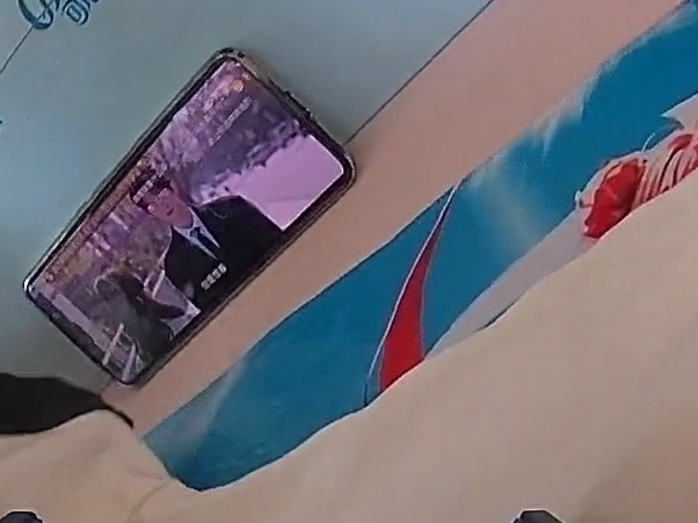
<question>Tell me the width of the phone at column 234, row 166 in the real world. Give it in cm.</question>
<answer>7.6 cm</answer>
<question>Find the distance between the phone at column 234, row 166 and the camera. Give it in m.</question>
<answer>0.362 m</answer>
